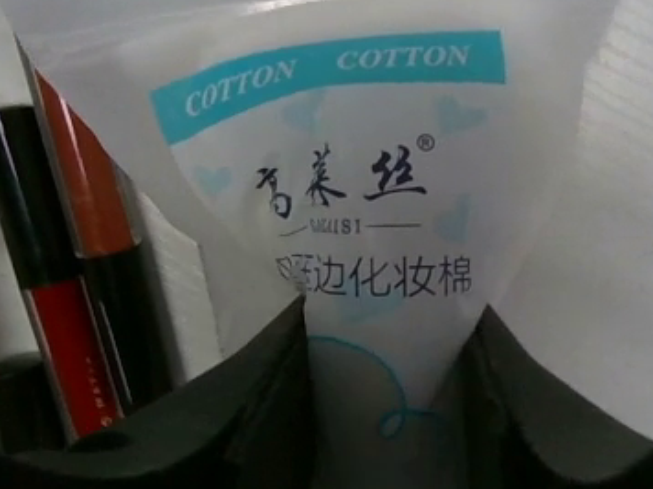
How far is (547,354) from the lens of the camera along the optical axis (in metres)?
0.17

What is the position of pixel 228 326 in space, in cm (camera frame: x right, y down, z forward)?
(-2.2, 1.9, 17.2)

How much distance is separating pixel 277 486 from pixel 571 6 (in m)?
0.11

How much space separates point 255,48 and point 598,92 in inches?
2.94

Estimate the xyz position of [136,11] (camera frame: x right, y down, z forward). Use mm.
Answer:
(-39, -48, 153)

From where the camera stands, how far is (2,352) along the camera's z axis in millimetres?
179

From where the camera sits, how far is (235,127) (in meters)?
0.13

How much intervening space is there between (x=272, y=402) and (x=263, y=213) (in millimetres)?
40

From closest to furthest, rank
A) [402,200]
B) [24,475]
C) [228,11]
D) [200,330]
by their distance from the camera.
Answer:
[24,475]
[402,200]
[228,11]
[200,330]

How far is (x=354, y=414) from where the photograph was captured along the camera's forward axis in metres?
0.12

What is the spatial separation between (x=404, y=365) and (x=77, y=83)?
0.09m

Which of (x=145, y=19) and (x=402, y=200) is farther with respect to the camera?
(x=145, y=19)

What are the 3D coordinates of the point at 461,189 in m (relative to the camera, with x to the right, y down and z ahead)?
(0.023, -0.009, 0.119)

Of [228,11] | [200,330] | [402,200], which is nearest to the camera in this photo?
[402,200]

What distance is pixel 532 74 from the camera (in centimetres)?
12.7

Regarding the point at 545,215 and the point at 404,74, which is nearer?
the point at 404,74

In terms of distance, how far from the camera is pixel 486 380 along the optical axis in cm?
9.7

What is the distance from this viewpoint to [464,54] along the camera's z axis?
12.0 centimetres

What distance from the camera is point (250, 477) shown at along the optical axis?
0.08 m

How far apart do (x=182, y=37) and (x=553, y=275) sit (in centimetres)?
9.5

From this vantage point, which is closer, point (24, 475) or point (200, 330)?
point (24, 475)

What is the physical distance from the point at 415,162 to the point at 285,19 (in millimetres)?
43

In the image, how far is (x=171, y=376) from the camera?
176 mm
